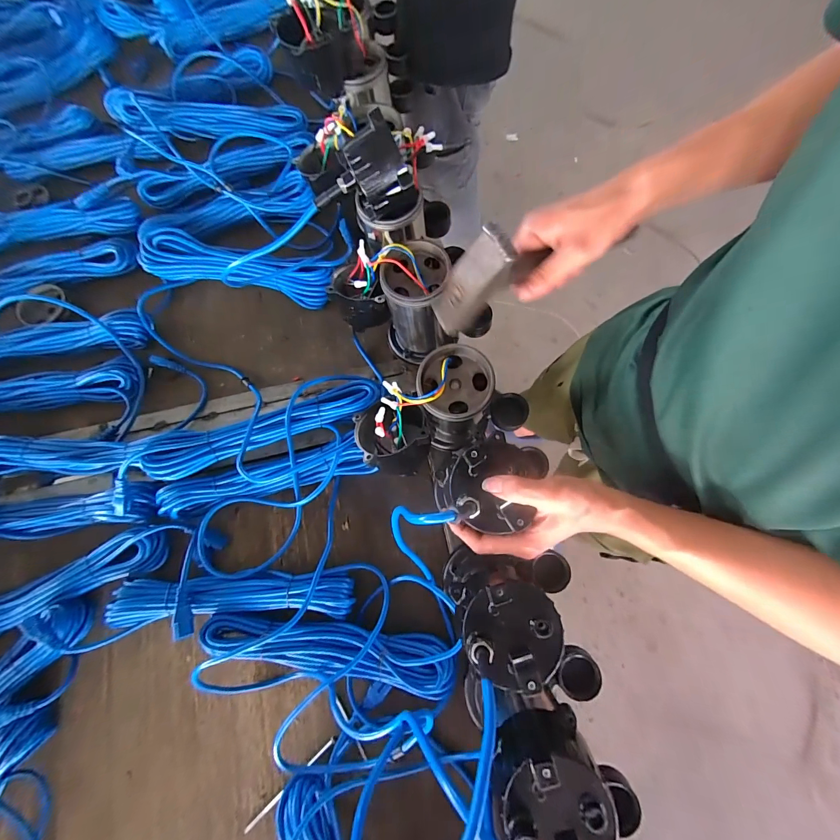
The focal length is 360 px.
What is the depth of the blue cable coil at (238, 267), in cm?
65.5
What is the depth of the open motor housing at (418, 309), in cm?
53.1
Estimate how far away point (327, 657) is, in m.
0.465
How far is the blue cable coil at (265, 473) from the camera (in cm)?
56.3
